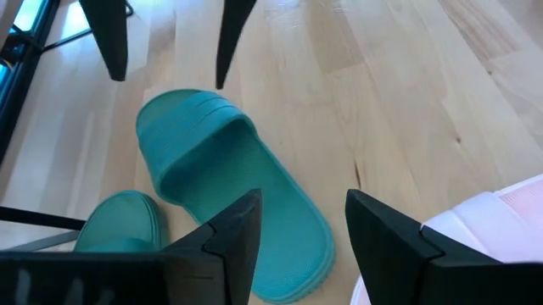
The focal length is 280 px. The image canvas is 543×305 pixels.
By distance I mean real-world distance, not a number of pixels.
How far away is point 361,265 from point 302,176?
167 millimetres

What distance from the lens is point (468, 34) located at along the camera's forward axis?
0.896 ft

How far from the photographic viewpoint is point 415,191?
22.2 centimetres

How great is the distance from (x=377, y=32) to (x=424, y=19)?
5.0 cm

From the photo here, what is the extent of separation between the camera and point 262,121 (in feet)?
0.981

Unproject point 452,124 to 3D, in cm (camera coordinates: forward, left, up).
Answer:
(23.8, -15.6, 2.7)

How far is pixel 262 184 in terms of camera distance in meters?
0.242

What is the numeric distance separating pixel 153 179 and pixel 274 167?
103mm

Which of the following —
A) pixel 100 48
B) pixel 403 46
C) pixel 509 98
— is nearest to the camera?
pixel 100 48

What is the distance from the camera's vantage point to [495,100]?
0.236m

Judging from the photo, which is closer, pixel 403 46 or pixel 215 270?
pixel 215 270

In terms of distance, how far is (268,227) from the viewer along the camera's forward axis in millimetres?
218

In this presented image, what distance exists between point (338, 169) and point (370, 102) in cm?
7.8

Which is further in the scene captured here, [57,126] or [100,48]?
[57,126]

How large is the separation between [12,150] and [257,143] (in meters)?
0.406

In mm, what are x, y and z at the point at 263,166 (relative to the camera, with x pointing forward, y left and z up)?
(249, 9, -10)

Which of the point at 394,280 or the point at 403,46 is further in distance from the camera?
the point at 403,46

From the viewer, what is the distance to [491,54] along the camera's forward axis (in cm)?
25.6

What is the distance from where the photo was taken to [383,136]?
0.251 m

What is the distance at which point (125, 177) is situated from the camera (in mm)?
321

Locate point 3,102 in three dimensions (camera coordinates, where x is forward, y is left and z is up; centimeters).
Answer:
(44.0, 43.7, 8.5)

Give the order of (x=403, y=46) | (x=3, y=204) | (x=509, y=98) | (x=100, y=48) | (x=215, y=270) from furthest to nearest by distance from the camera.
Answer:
(x=3, y=204)
(x=403, y=46)
(x=509, y=98)
(x=100, y=48)
(x=215, y=270)

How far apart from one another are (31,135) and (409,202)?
0.517 meters
